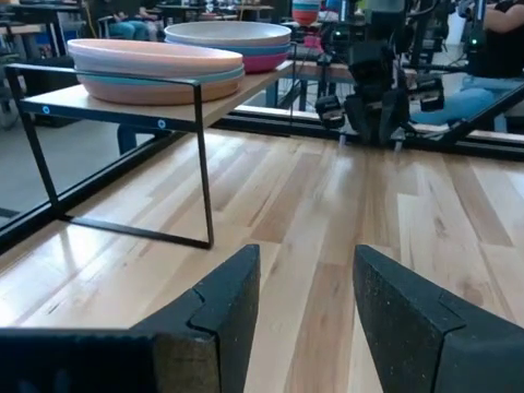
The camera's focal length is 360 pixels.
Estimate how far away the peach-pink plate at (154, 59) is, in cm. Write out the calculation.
Physical size ~ 16.3 cm
Opposite edges: (70, 54), (240, 64)
Apparent size = sqrt((240 - 70)**2 + (64 - 54)**2) = 170 px
Depth = focal length * physical size / apparent size = 360 * 16.3 / 170 = 34.5 cm
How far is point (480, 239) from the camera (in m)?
0.425
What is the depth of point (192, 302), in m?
0.068
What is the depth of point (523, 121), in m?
1.955
